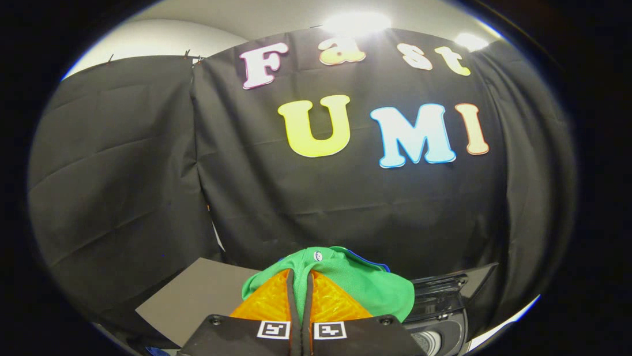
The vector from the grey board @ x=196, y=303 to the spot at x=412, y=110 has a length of 1058 mm.
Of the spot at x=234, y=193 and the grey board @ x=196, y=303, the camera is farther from the spot at x=234, y=193.
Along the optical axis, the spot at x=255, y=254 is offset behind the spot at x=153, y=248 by 350 mm.
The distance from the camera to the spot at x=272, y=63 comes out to 784 mm.
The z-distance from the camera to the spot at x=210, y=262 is 411 mm.
